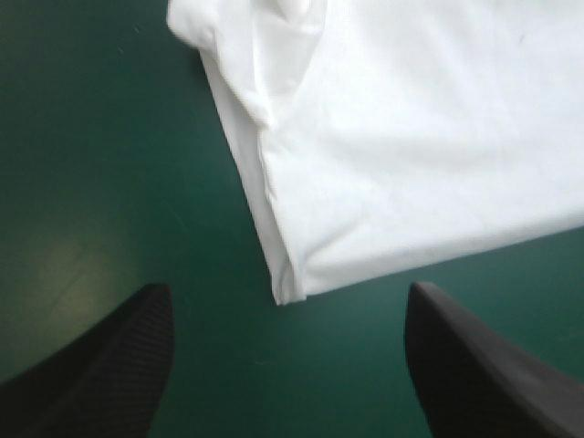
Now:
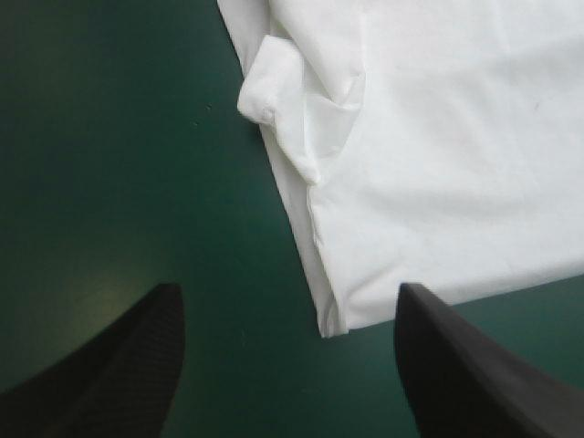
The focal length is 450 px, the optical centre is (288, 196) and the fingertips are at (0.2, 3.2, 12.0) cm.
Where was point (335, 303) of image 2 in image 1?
[291, 267]
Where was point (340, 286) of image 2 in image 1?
[297, 247]
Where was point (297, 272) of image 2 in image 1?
[247, 230]
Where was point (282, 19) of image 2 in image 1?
out of view
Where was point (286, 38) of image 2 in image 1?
out of view
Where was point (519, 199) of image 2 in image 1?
[497, 149]
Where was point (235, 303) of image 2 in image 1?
[177, 267]
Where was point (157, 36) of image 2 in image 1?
out of view
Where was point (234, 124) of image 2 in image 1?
[170, 50]
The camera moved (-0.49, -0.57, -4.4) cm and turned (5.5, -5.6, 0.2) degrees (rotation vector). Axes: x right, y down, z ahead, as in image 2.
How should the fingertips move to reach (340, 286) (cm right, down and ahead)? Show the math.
In image 1: (297, 247)
Lens distortion: small
Without the rotation = (297, 247) rotated by (-5.5, 5.6, -0.2) degrees = (342, 292)
Disparity in y = 292 - 286 = 6 px, too small to triangulate
Depth ≈ 27.4 cm
Right of the camera = (x - centre x) · depth / focal length = (340 - 288) · 27.4 / 450 = 3.2 cm
Down from the camera = (y - centre y) · depth / focal length = (286 - 196) · 27.4 / 450 = 5.5 cm
Offset = (right, down, depth) - fingertips = (3.2, 5.5, 27.4) - (0.2, 3.2, 12.0) = (3.0, 2.3, 15.4) cm
Between the fingers? no
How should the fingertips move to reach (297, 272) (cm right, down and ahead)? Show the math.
In image 1: (247, 230)
Lens distortion: small
Without the rotation = (247, 230) rotated by (-5.5, 5.6, -0.2) degrees = (291, 274)
Disparity in x = 291 - 297 = -6 px, too small to triangulate
Depth ≈ 28.5 cm
Right of the camera = (x - centre x) · depth / focal length = (297 - 288) · 28.5 / 450 = 0.6 cm
Down from the camera = (y - centre y) · depth / focal length = (272 - 196) · 28.5 / 450 = 4.8 cm
Offset = (right, down, depth) - fingertips = (0.6, 4.8, 28.5) - (0.2, 3.2, 12.0) = (0.4, 1.6, 16.5) cm
Between the fingers? no
